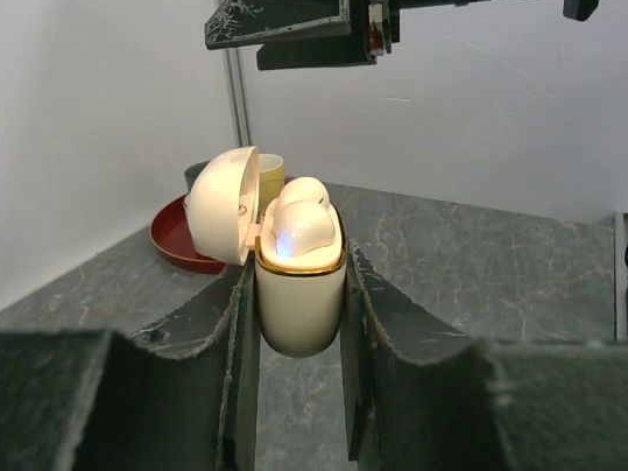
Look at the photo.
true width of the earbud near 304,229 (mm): 15
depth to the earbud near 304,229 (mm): 112
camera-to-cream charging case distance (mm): 108
